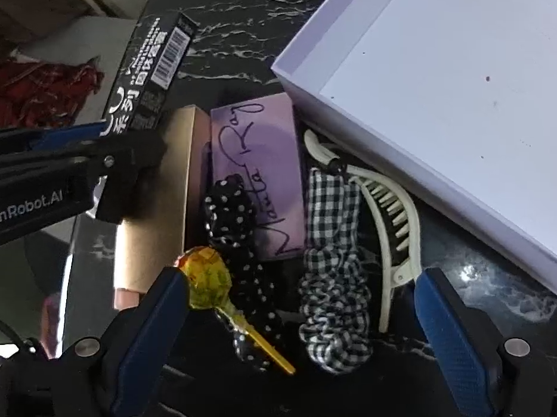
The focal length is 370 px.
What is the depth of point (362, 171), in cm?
17.6
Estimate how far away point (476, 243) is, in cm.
17.4
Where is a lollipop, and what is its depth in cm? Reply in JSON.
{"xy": [209, 277], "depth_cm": 14.8}
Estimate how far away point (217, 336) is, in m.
0.192
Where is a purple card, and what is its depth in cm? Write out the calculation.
Location: (251, 134)
Opposite edges: (249, 101), (265, 260)
Span in the image = √((265 - 249)² + (260 - 101)²) = 160 px
Real span ≈ 8.8 cm
Depth = focal length × real span / span in the image = 370 × 8.8 / 160 = 20.4 cm
